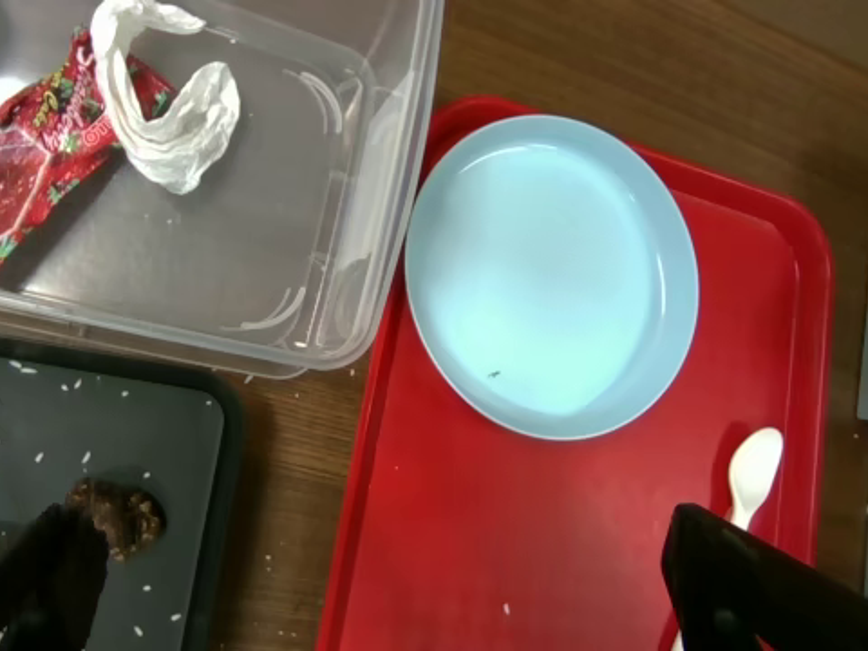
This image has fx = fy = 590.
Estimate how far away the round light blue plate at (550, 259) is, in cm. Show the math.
Real size ≈ 18.5 cm
Edge pixels: (551, 118), (551, 438)
Size in pixels = 438 - 118 = 320 px
Distance = focal length × real size / size in pixels = 590 × 18.5 / 320 = 34.1 cm
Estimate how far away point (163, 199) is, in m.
0.298
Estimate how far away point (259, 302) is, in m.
0.304
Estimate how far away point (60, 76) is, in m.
0.276
